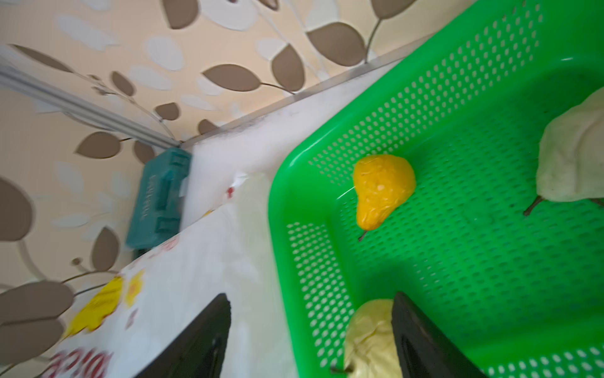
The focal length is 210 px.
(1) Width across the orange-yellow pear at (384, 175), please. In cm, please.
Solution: 6.0 cm
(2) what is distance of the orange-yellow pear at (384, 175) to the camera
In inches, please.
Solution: 8.8 in
